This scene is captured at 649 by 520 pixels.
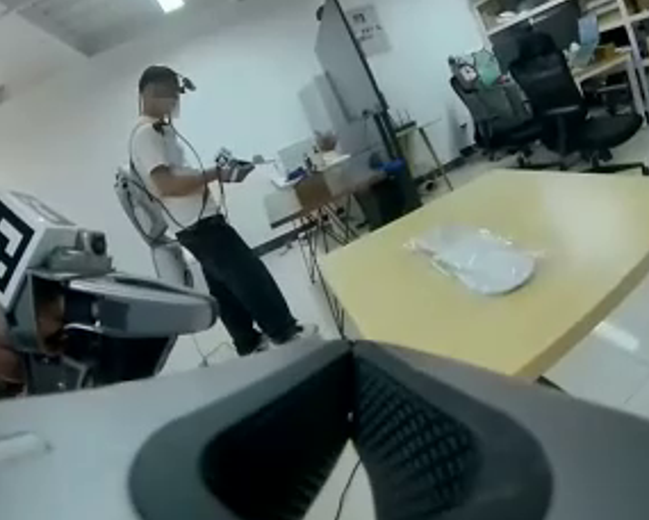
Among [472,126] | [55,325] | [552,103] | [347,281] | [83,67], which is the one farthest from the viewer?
[472,126]

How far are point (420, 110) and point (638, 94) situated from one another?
2256 mm

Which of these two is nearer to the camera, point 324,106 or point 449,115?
point 324,106

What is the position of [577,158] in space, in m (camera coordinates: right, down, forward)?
(2.021, -0.716, 2.243)

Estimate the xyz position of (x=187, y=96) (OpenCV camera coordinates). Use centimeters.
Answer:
(-142.8, -158.2, 311.9)

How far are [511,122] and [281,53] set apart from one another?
241.7cm

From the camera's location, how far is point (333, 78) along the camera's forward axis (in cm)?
247.1

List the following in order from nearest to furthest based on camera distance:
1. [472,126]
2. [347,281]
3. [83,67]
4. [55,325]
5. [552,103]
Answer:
[55,325] → [347,281] → [552,103] → [83,67] → [472,126]

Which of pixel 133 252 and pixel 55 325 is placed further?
pixel 133 252

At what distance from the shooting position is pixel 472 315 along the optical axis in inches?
17.83

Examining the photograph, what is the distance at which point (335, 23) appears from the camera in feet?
5.102

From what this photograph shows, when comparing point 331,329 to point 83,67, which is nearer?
point 331,329

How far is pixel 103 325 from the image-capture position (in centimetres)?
23.5

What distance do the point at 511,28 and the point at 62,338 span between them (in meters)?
4.852

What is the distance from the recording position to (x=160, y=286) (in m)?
0.272

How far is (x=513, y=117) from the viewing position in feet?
7.618

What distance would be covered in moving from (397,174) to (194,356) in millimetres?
1895

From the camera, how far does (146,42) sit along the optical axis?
114.14 inches

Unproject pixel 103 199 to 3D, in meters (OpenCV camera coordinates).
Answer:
(-2.268, -0.515, 3.216)

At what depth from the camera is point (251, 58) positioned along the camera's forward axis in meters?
3.129

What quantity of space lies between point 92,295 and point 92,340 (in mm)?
43

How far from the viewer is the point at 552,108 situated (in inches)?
69.12

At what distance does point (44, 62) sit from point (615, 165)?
5.216m
